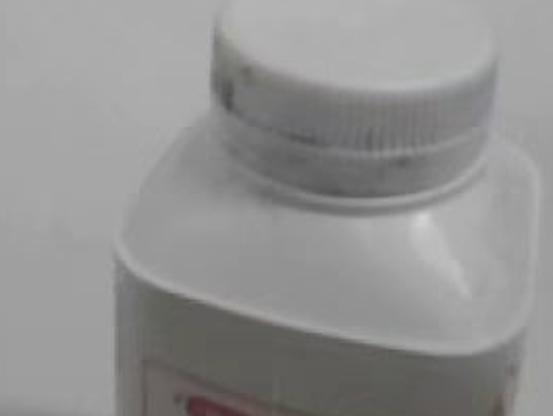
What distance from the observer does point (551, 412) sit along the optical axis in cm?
30.3

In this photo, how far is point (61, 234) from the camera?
1.139 feet

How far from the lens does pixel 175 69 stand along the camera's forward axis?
1.450 feet

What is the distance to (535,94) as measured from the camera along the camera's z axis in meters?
0.45

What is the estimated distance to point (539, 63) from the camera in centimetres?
47.2

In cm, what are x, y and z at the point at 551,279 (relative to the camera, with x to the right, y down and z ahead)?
(9.2, 2.3, 35.0)

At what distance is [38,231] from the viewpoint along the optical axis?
0.35 metres

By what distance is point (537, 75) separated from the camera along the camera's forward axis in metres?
0.46

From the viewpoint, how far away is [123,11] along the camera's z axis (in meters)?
0.48

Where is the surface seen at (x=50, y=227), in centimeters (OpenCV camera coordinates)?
(-7.6, 0.6, 35.0)

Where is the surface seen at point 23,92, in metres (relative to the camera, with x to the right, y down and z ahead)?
(-0.104, -0.047, 0.420)

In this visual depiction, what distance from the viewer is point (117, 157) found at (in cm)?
38.7

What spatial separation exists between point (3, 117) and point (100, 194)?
6.6cm
